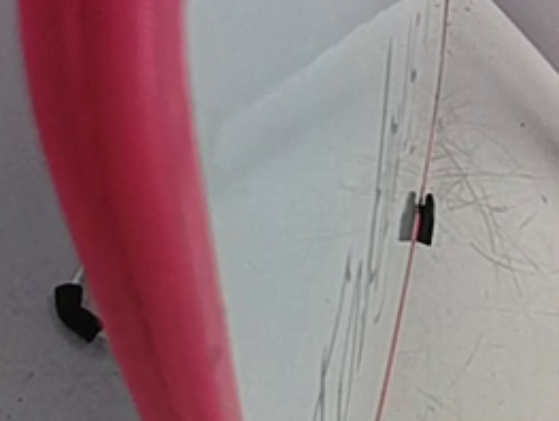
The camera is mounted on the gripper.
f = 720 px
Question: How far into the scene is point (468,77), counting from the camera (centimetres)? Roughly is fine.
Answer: Roughly 59 cm.

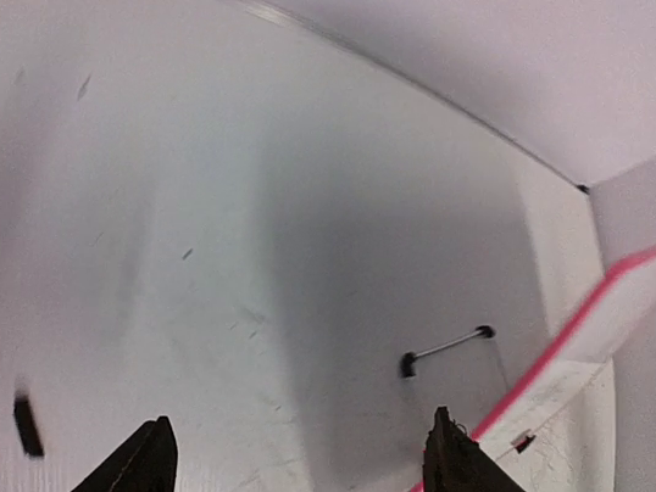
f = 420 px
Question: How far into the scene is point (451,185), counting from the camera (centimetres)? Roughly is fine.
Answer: Roughly 50 cm.

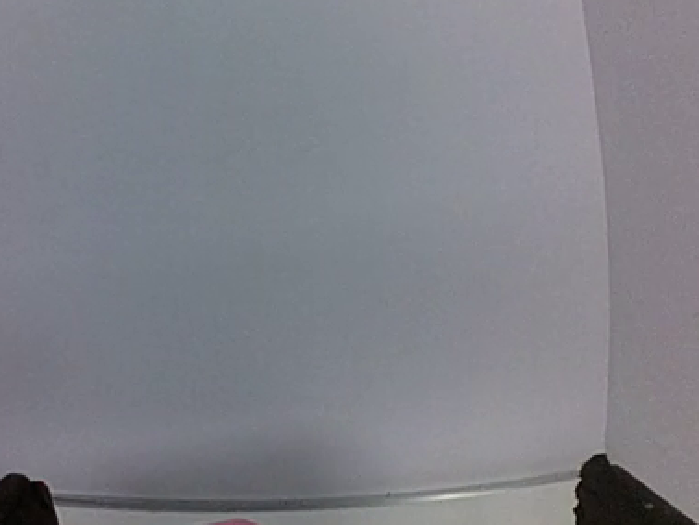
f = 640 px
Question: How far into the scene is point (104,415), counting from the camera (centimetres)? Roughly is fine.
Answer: Roughly 89 cm.

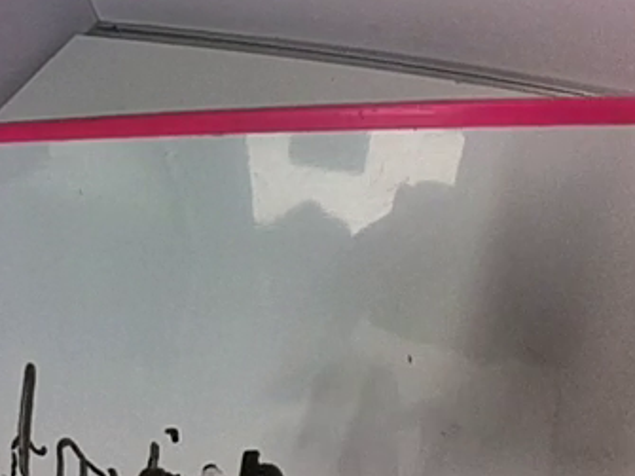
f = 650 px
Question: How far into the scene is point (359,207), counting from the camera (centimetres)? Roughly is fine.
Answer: Roughly 15 cm.

